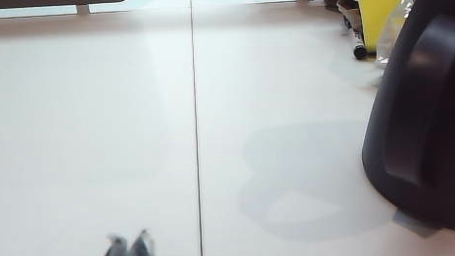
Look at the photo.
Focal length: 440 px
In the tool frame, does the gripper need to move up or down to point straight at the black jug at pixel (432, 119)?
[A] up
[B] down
B
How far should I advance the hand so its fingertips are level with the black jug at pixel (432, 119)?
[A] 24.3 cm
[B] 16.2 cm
B
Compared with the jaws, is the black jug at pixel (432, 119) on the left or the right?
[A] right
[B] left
A
